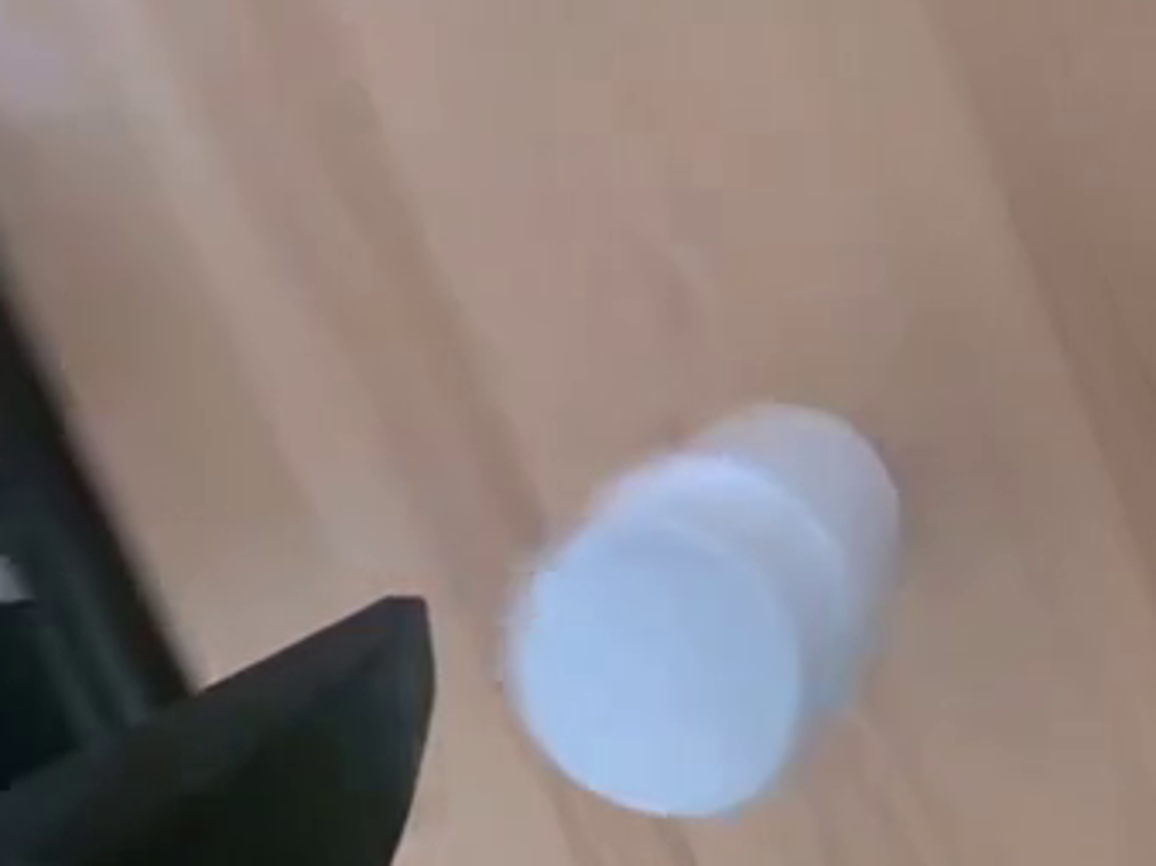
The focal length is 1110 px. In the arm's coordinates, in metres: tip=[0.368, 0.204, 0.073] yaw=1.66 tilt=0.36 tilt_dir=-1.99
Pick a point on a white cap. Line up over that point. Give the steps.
White cap: at (695, 610)
Where the gripper would land: (938, 503)
Offset right in the picture ≈ -0.018 m
Offset up in the picture ≈ 0.001 m
Picture right, in the arm's axes = (cos(yaw), sin(yaw)) = (cos(1.66), sin(1.66)) = (-0.089, 0.996)
Picture up, in the arm's axes = (-sin(yaw), cos(yaw)) = (-0.996, -0.089)
Move = offset right × picture right + offset up × picture up = -0.018 × (-0.089, 0.996) + 0.001 × (-0.996, -0.089) = (0.001, -0.018) m
Goal = tip + move = (0.368, 0.204) + (0.001, -0.018) = (0.369, 0.186) m
Distance to move = √(0.001² + (-0.018)²) = 0.018 m
Lined up before the move (within 0.02 m)? 0.018 < 0.02, so yes
